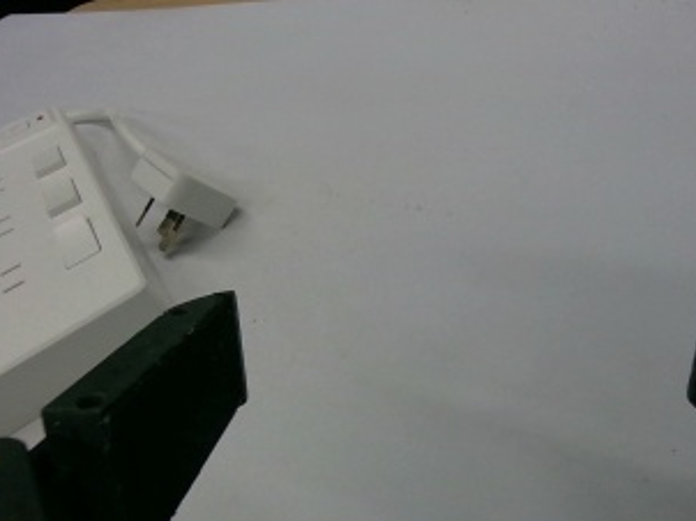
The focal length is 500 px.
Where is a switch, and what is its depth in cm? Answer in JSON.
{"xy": [77, 240], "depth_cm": 20.1}
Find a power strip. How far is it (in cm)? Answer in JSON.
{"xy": [47, 282], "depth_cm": 18.7}
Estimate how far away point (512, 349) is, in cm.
16.0
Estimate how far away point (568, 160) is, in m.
0.217
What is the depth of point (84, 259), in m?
0.192
